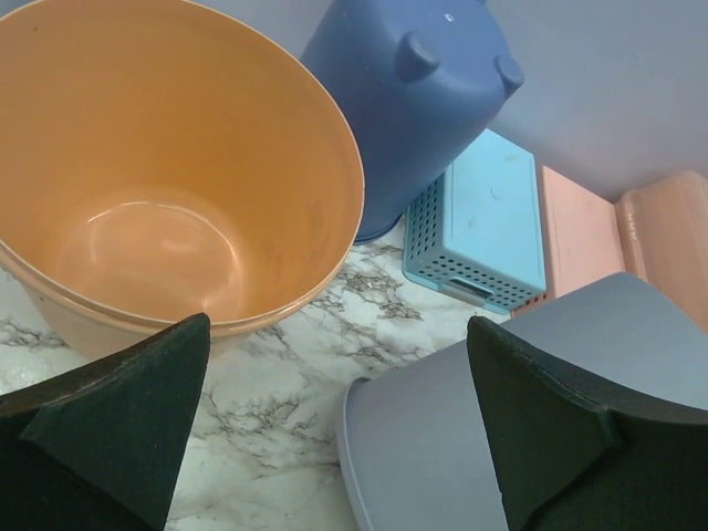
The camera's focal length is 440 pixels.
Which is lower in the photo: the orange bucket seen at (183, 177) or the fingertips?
the fingertips

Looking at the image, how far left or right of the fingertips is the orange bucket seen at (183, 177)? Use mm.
178 mm left

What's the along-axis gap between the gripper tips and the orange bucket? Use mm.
~289 mm

